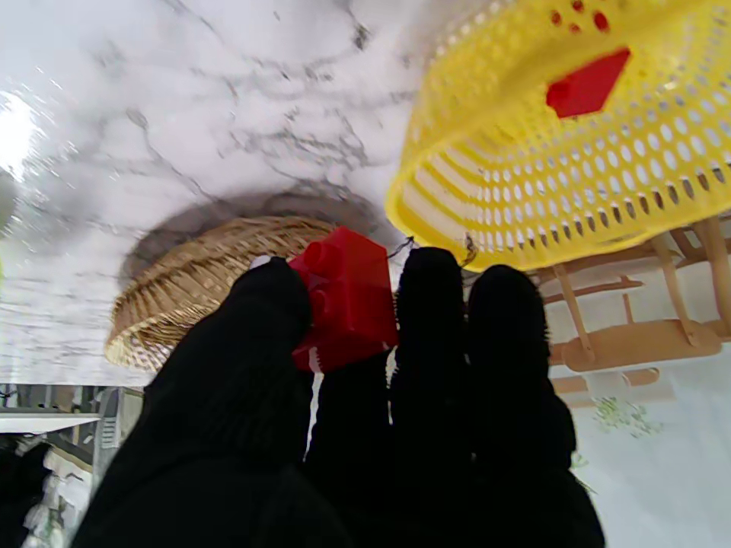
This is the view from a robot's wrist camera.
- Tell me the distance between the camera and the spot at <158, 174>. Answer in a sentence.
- It's roughly 9.9 inches from the lens.
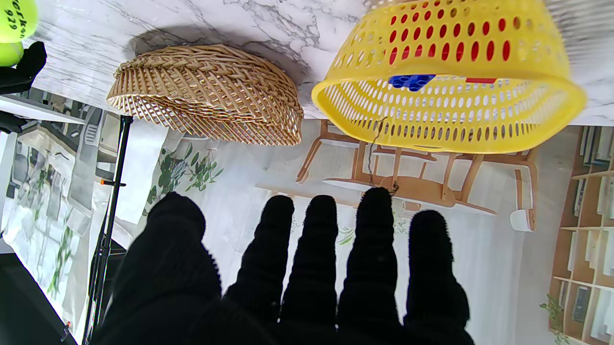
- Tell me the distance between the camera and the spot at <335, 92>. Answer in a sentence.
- It's roughly 9.1 inches from the lens.
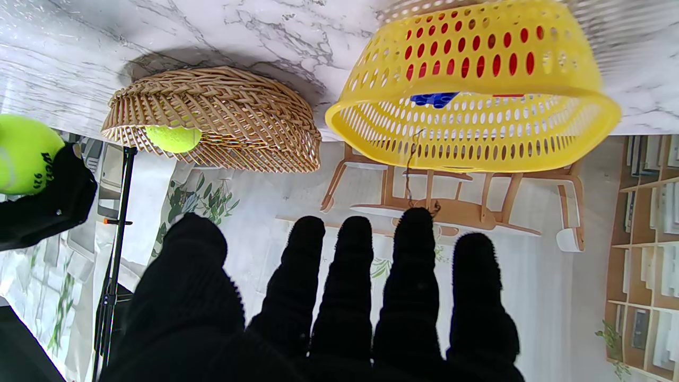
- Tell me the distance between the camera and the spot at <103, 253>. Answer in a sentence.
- It's roughly 52.5 inches from the lens.
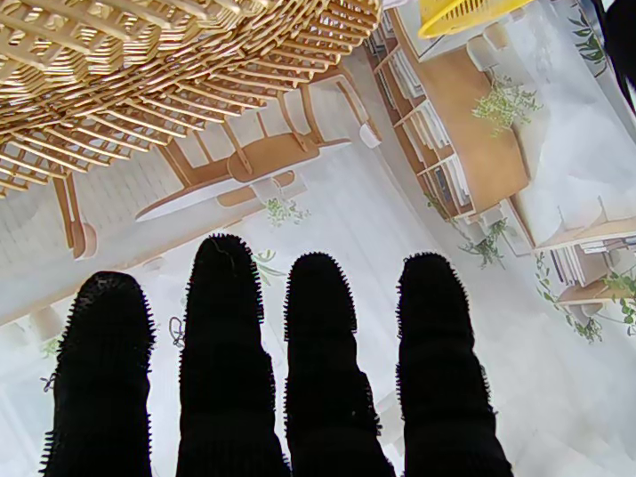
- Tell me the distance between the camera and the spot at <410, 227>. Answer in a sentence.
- It's roughly 35.9 inches from the lens.
